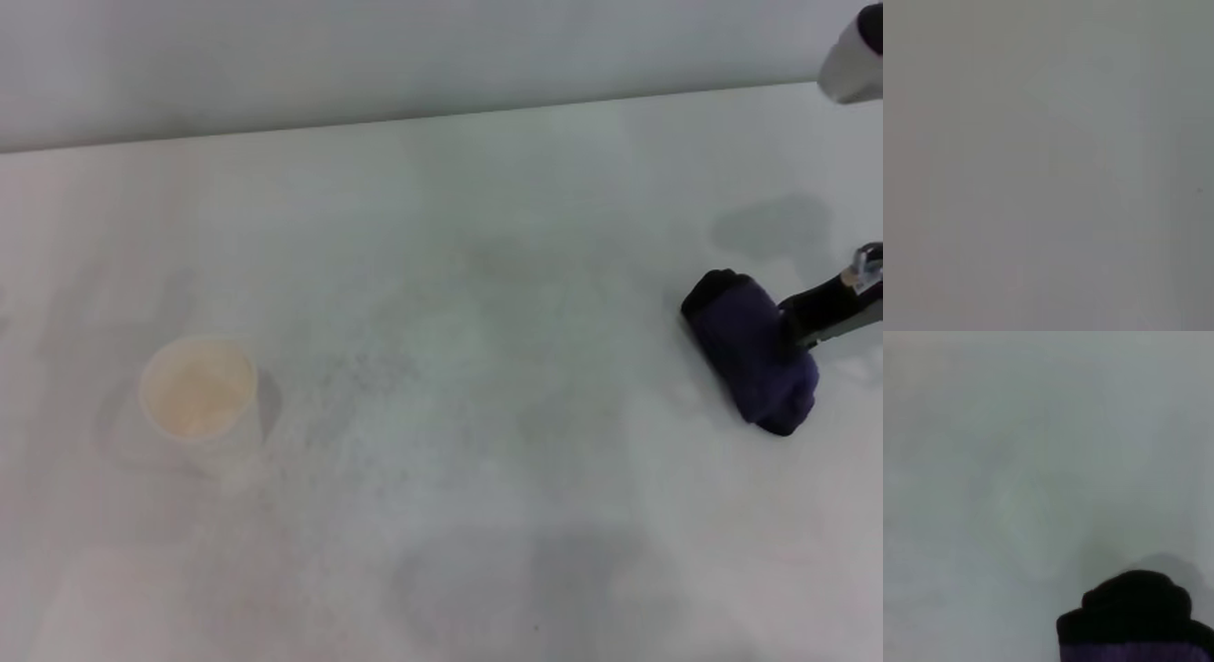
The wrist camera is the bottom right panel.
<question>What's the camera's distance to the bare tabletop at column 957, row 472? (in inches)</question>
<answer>That's 10 inches.</answer>
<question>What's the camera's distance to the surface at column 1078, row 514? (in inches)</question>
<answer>That's 10 inches.</answer>
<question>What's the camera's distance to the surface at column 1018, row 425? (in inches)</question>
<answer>That's 10 inches.</answer>
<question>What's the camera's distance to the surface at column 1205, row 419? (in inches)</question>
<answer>That's 10 inches.</answer>
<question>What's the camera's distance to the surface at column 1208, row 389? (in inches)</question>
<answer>That's 10 inches.</answer>
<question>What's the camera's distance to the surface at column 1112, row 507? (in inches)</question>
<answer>That's 10 inches.</answer>
